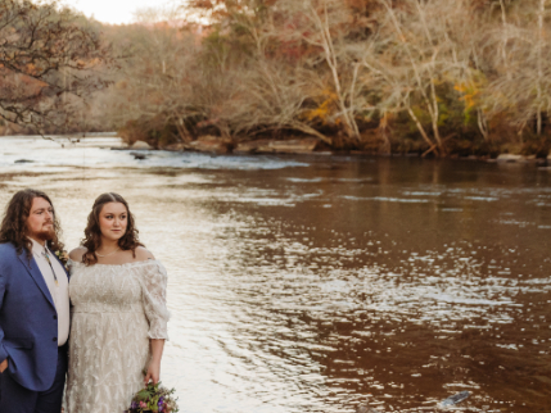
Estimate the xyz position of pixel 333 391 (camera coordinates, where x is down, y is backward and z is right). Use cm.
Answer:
(206, -907, 64)

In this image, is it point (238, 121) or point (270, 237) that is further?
point (238, 121)

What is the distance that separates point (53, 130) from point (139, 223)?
1467 cm

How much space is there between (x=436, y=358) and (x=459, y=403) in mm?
1703

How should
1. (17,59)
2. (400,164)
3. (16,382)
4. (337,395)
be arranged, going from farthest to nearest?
1. (400,164)
2. (337,395)
3. (17,59)
4. (16,382)

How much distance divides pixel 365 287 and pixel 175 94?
1799 inches

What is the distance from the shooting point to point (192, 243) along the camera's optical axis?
1978cm

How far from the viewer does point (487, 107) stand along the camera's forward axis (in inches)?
1756

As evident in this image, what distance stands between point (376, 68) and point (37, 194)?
147 ft

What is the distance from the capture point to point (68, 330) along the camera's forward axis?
4.83 metres

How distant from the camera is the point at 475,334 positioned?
38.1ft

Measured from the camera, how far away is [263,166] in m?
44.8

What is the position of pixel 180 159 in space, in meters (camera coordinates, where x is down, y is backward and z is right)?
(-2.88, -50.63, -5.88)

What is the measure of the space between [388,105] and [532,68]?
9.44 m

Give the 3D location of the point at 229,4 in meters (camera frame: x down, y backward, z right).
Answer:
(-15.35, -63.02, -3.55)

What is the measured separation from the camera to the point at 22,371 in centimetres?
450

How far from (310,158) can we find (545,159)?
45.2 ft

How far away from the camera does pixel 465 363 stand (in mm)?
10185

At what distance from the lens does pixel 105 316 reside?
189 inches

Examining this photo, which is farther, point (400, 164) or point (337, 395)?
point (400, 164)

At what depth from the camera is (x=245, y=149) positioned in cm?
5949

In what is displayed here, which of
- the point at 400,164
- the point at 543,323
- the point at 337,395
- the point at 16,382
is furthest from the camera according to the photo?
the point at 400,164

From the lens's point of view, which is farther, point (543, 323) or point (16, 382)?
point (543, 323)
